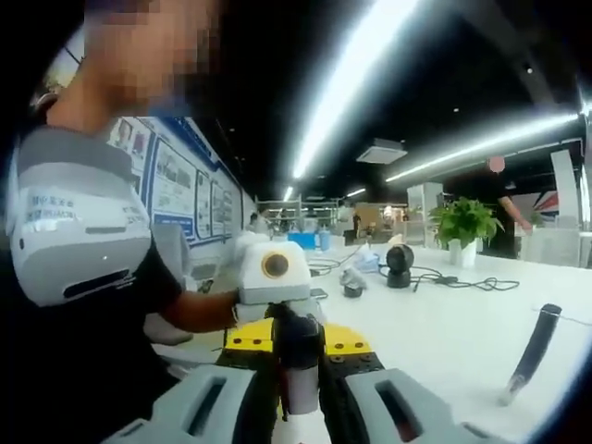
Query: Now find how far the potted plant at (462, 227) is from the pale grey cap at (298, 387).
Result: ~0.861 m
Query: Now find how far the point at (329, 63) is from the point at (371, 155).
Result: ~2.614 m
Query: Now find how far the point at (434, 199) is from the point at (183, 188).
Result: ~5.241 m
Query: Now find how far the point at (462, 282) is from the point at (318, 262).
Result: ~0.740 m
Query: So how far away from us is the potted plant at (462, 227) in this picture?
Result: ~0.626 m
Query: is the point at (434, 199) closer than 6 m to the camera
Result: yes
